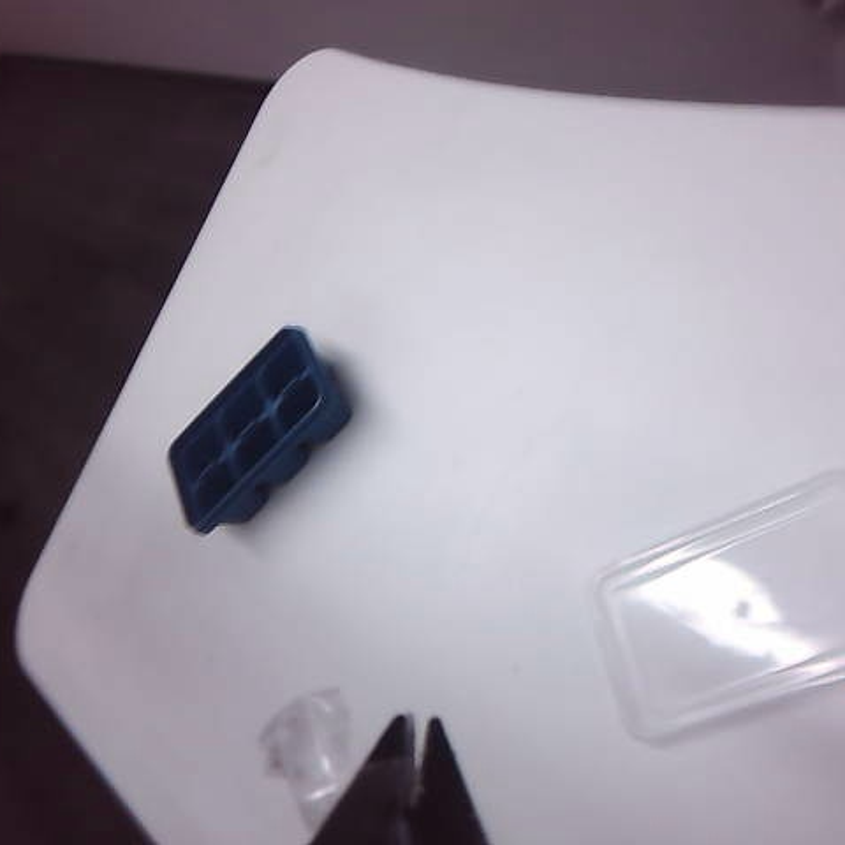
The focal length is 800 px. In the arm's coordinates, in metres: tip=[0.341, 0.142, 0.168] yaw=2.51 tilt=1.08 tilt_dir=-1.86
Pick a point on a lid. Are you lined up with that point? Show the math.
Lid: at (766, 599)
Going straight down, the gripper lands at: (829, 777)
Offset right in the image ≈ -0.013 m
Offset up in the image ≈ 0.059 m
Image right, in the arm's axes = (cos(yaw), sin(yaw)) = (cos(2.51), sin(2.51)) = (-0.807, 0.590)
Image up, in the arm's axes = (-sin(yaw), cos(yaw)) = (-0.590, -0.807)
Move = offset right * image right + offset up * image up = -0.013 * (-0.807, 0.590) + 0.059 * (-0.590, -0.807) = (-0.024, -0.055) m
Goal = tip + move = (0.341, 0.142) + (-0.024, -0.055) = (0.317, 0.087) m
Length of the move = sqrt((-0.024)^2 + (-0.055)^2) = 0.060 m
Lined up (within 0.02 m)? 0.060 >= 0.02, so no
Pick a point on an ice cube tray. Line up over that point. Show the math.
Ice cube tray: at (259, 430)
Going straight down, the gripper lands at: (829, 777)
Offset right in the image ≈ -0.266 m
Offset up in the image ≈ 0.170 m
Image right, in the arm's axes = (cos(yaw), sin(yaw)) = (cos(2.51), sin(2.51)) = (-0.807, 0.590)
Image up, in the arm's axes = (-sin(yaw), cos(yaw)) = (-0.590, -0.807)
Move = offset right * image right + offset up * image up = -0.266 * (-0.807, 0.590) + 0.170 * (-0.590, -0.807) = (0.114, -0.294) m
Goal = tip + move = (0.341, 0.142) + (0.114, -0.294) = (0.455, -0.152) m
Length of the move = sqrt(0.114^2 + (-0.294)^2) = 0.315 m
Lined up already (within 0.02 m)? 0.315 >= 0.02, so no
